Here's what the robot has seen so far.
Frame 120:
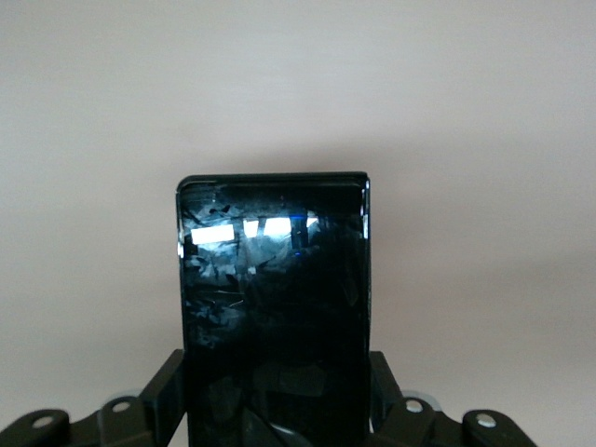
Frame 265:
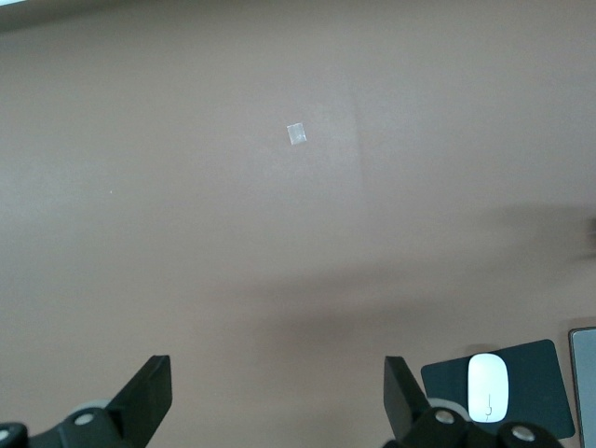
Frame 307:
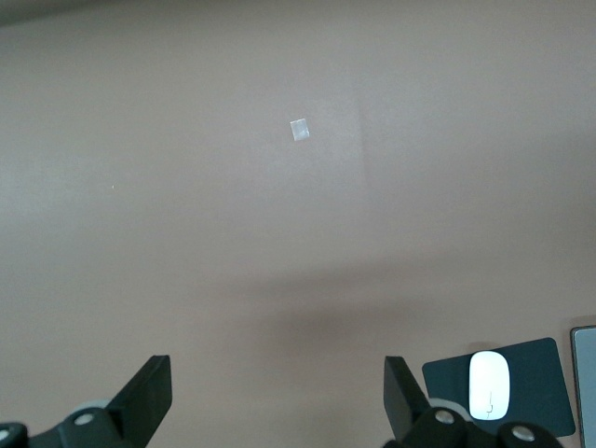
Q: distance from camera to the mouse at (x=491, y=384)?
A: Roughly 544 millimetres
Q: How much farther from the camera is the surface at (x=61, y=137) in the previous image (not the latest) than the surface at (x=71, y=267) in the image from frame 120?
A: 296 millimetres
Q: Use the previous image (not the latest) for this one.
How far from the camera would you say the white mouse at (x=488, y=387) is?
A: Roughly 544 millimetres
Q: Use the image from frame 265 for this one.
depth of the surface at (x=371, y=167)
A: Roughly 554 millimetres
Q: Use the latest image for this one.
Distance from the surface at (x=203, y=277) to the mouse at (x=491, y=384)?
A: Roughly 481 millimetres
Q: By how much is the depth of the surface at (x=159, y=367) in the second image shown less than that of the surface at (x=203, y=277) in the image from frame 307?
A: 464 millimetres
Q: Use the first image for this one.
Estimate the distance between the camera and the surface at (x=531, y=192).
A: Roughly 286 millimetres
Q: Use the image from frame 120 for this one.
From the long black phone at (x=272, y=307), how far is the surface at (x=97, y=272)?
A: Roughly 236 millimetres
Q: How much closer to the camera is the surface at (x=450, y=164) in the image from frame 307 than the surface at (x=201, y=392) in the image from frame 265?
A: 85 millimetres
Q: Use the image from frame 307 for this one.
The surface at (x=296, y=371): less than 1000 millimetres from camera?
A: Yes
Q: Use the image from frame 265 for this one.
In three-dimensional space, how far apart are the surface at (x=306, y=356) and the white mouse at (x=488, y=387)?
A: Roughly 282 millimetres
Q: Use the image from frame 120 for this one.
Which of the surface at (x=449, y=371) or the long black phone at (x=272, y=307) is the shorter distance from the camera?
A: The long black phone at (x=272, y=307)
